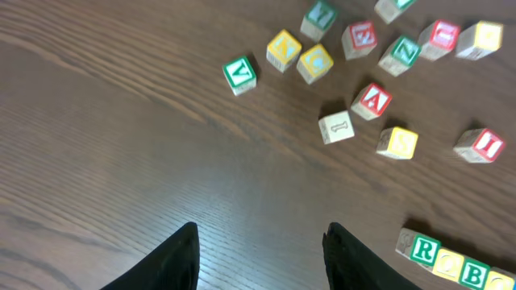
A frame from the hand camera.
fingertips to the block at [479, 43], full move in tool frame pls
Answer in cm. Format: JSON Use signs: + is right and up and forward.
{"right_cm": 26.1, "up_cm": 4.5, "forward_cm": 26.0}
How much reach is still needed along the approach axis to get level with the yellow-faced cube at [316, 61], in cm? Format: JSON
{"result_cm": 24.4}
Tell me if the yellow-faced cube at [316, 61] is further right than the fingers. Format: JSON
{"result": true}
How far above or below the gripper's pointing line does the yellow-faced cube at [316, 61] sit in the in-hand camera, in cm? Format: JSON Positive means up.
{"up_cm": 2.6}
